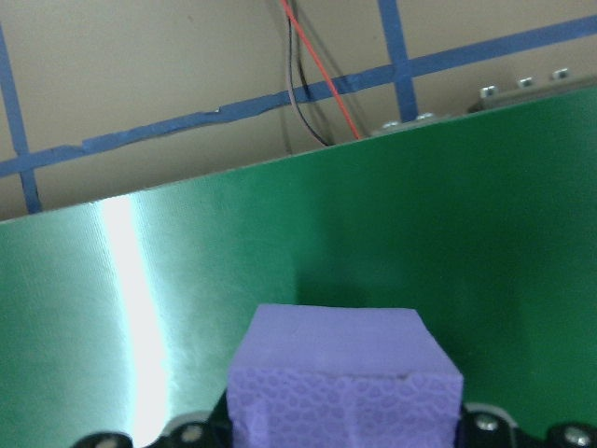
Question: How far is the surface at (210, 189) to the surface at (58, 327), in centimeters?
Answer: 9.8 centimeters

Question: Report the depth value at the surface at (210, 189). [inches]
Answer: It's roughly 7.3 inches from the lens.

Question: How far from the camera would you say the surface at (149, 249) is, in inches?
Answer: 7.5 inches.

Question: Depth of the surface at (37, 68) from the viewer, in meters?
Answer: The camera is 0.259 meters from the surface at (37, 68).

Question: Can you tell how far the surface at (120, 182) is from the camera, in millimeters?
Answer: 260 millimeters or so.

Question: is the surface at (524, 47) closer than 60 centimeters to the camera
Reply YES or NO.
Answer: YES

